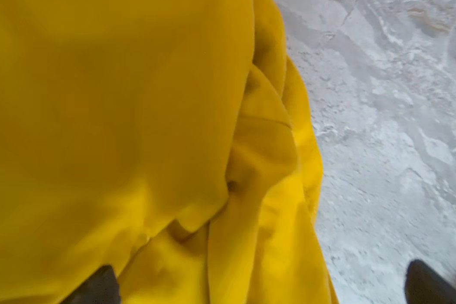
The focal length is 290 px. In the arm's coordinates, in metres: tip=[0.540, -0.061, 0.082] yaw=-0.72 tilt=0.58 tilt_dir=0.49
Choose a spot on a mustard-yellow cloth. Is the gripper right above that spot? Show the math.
Mustard-yellow cloth: at (82, 107)
Going straight down, the gripper lands at: (247, 253)
Offset right in the picture ≈ -0.058 m
Offset up in the picture ≈ 0.053 m
Picture right, in the arm's axes = (cos(yaw), sin(yaw)) = (cos(-0.72), sin(-0.72)) = (0.752, -0.659)
Picture up, in the arm's axes = (-sin(yaw), cos(yaw)) = (0.659, 0.752)
Move = offset right × picture right + offset up × picture up = -0.058 × (0.752, -0.659) + 0.053 × (0.659, 0.752) = (-0.009, 0.078) m
Goal = tip + move = (0.540, -0.061) + (-0.009, 0.078) = (0.531, 0.017) m
Length of the move = √((-0.009)² + 0.078²) = 0.079 m
Lined up (within 0.02 m)? 0.079 ≥ 0.02, so no
